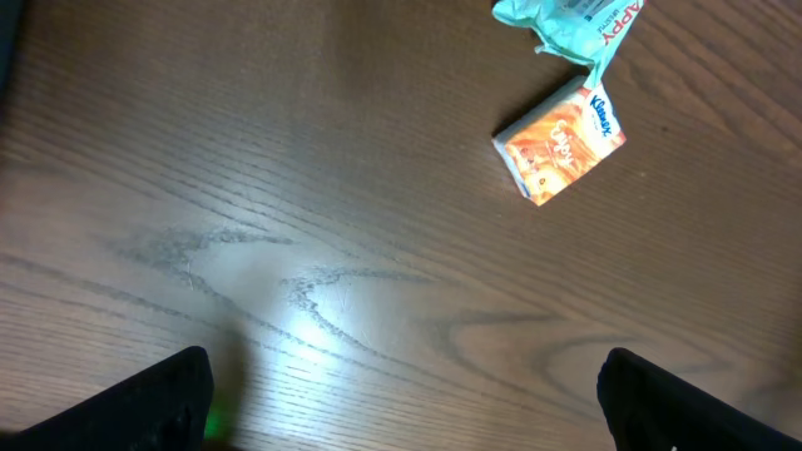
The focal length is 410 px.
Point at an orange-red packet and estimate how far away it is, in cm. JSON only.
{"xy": [553, 145], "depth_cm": 25.9}
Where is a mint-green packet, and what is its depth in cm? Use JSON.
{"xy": [580, 26], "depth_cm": 23.0}
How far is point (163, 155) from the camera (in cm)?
25.1
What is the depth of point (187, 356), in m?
0.087
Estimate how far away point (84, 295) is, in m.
0.269
